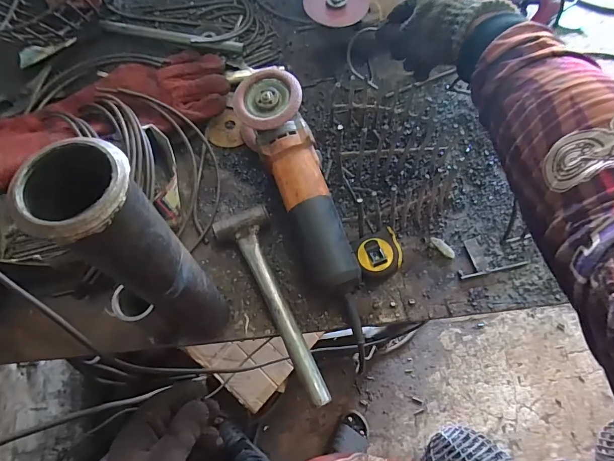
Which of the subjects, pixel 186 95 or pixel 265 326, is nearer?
pixel 265 326

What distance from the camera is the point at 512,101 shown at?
0.982 feet

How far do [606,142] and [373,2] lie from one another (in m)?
0.42

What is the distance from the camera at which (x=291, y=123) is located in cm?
46.5

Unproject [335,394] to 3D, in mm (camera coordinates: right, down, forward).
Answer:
(94, 532, 1219)

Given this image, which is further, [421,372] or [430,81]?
[421,372]

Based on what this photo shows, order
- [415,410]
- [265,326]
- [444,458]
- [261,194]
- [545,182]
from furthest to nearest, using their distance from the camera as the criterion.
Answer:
1. [415,410]
2. [444,458]
3. [261,194]
4. [265,326]
5. [545,182]

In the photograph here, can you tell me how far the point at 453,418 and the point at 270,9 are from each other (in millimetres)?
1244

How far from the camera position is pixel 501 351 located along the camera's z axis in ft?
4.20

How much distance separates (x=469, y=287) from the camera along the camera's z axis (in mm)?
456

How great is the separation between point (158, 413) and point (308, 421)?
97.6 centimetres

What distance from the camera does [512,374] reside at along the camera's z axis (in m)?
1.25

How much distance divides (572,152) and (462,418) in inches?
46.99

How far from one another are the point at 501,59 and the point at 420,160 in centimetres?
20.6

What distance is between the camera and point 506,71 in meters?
0.31

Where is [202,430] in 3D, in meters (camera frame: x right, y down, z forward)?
(-0.098, 0.187, 0.352)

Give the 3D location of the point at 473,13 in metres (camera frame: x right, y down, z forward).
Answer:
(0.155, -0.202, 0.351)

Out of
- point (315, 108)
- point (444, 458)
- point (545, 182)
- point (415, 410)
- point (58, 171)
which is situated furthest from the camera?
point (415, 410)

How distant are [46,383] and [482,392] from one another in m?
1.27

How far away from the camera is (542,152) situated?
0.27 meters

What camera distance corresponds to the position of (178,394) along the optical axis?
0.38 m

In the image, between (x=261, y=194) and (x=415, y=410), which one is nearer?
(x=261, y=194)

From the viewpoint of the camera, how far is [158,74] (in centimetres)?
53.5
